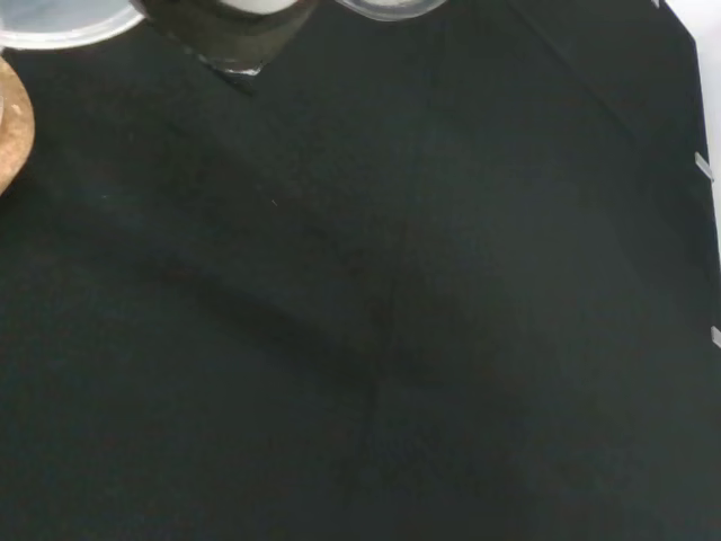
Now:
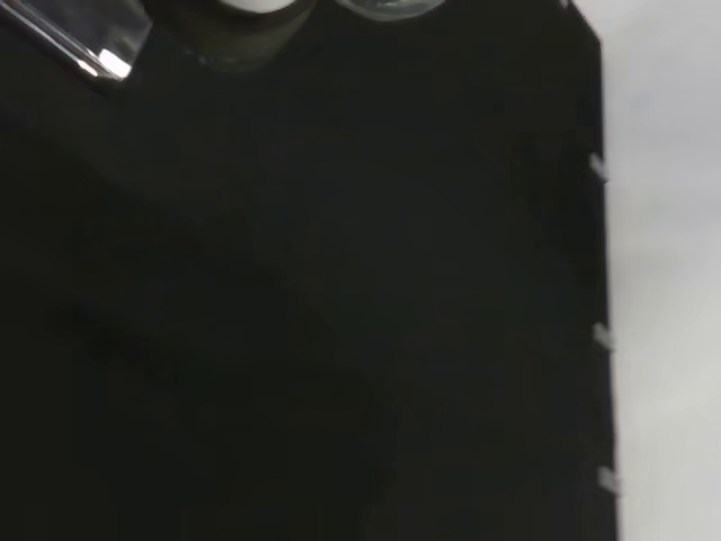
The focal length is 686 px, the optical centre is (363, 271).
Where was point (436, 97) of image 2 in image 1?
[540, 94]
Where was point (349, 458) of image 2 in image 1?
[481, 451]
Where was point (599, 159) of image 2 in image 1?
[705, 158]
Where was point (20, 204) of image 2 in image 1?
[172, 191]
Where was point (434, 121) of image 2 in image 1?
[540, 117]
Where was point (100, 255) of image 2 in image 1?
[243, 241]
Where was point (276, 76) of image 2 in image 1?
[390, 72]
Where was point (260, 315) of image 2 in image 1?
[388, 304]
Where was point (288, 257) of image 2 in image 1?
[411, 248]
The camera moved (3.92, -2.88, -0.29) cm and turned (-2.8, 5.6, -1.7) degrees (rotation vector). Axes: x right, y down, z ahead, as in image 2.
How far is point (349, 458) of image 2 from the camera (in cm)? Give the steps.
In image 1: (481, 451)
Lens distortion: small
With the camera's turn undone = (481, 451) rotated by (2.8, -5.6, 1.7) degrees = (407, 416)
Shift in x = 407 - 349 = 58 px
Pixels from centre = 407 - 363 = 44 px
Depth = (focal length · move right - pixels from centre · move ahead) / shift = (686 · 3.92 - 44 · (-0.29)) / 58 = (2689.12 - (-12.76)) / 58 = 2701.88 / 58 = 46.6 cm
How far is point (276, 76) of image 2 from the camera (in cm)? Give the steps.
In image 1: (390, 72)
Lens distortion: small
With the camera's turn undone = (390, 72) rotated by (2.8, -5.6, 1.7) degrees = (329, 35)
Shift in x = 329 - 276 = 53 px
Pixels from centre = 329 - 363 = -34 px
Depth = (focal length · move right - pixels from centre · move ahead) / shift = (686 · 3.92 - (-34) · (-0.29)) / 53 = (2689.12 - 9.86) / 53 = 2679.26 / 53 = 50.6 cm
